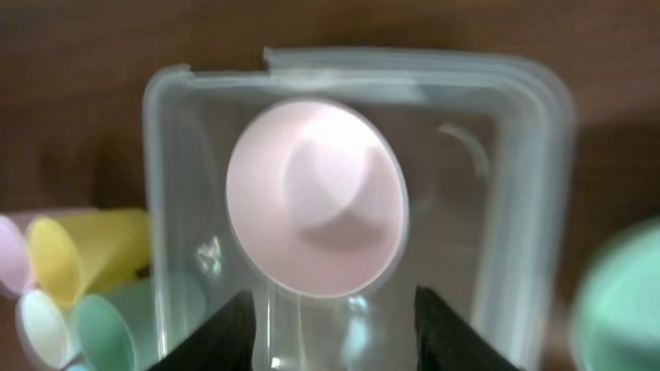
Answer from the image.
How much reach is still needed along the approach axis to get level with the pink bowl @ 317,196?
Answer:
15.0 centimetres along the approach axis.
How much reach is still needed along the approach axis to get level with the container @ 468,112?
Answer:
12.9 centimetres along the approach axis.
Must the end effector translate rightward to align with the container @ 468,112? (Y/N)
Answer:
Y
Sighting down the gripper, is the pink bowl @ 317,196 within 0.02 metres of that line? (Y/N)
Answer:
N
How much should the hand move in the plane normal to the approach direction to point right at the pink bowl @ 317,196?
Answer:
The in-plane displacement from the gripper axis to the pink bowl @ 317,196 amounts to 0.8 centimetres to the left and 4.0 centimetres down.
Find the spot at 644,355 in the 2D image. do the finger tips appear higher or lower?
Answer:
The finger tips are higher in the 2D image.
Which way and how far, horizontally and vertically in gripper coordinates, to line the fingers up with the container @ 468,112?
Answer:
Shift 8.4 centimetres to the right and 2.7 centimetres up.
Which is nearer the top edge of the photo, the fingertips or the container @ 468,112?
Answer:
The container @ 468,112 is nearer the top of the photo than the fingertips.
